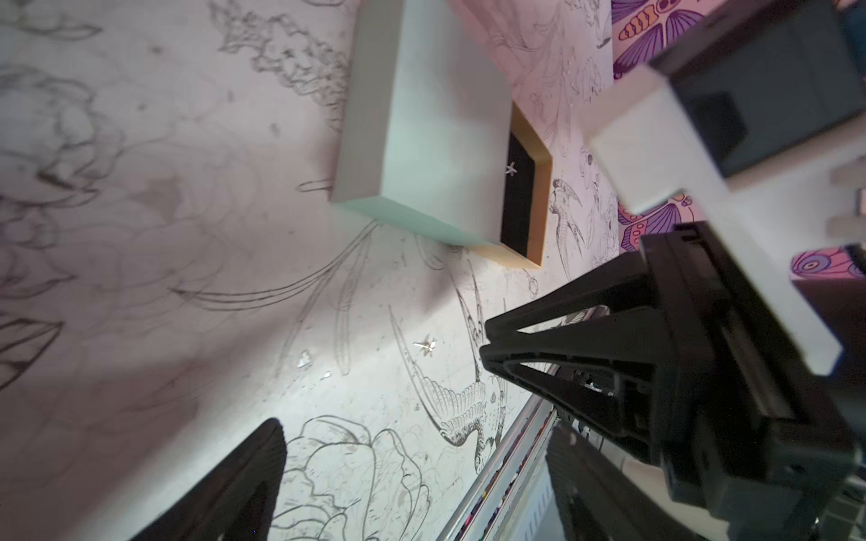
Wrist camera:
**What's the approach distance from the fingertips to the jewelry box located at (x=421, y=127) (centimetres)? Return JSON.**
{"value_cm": 8.0}

